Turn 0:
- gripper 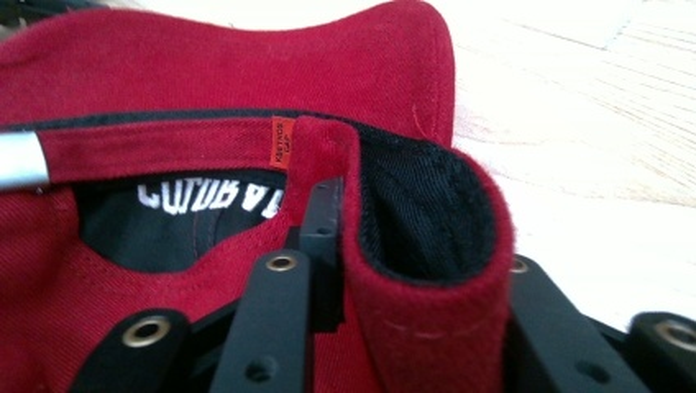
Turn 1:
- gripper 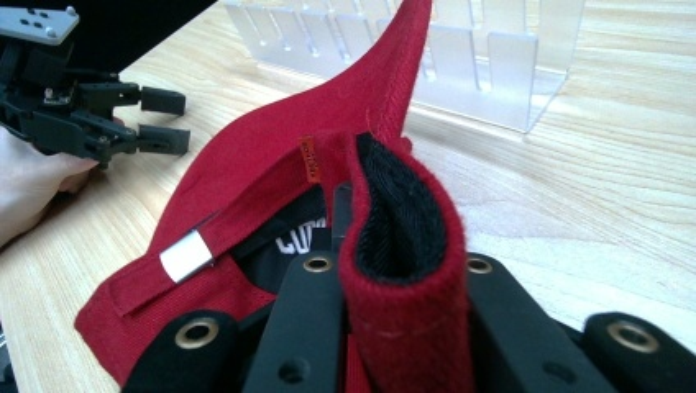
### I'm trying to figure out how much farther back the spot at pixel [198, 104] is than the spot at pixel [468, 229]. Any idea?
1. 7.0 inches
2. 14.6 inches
1

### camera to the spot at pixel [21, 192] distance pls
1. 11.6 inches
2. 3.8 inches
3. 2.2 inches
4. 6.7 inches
1

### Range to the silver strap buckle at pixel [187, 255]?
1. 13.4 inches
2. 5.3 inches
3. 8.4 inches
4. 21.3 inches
3

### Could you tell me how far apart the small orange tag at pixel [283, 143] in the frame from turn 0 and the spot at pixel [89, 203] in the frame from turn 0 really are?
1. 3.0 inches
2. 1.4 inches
1

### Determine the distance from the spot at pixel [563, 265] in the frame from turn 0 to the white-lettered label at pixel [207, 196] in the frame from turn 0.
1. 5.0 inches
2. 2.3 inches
1

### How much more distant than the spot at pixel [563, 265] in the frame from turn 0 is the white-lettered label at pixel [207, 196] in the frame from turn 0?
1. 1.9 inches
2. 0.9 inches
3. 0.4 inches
2

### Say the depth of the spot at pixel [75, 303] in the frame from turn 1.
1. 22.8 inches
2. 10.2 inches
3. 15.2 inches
2

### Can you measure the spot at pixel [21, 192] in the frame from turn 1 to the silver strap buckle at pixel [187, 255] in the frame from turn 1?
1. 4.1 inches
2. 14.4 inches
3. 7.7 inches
3

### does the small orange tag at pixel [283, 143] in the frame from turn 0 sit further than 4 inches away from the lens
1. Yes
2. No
1

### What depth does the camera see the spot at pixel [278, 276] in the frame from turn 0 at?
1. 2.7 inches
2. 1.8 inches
1

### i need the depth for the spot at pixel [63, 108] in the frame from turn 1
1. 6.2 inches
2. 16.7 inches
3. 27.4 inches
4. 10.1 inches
4

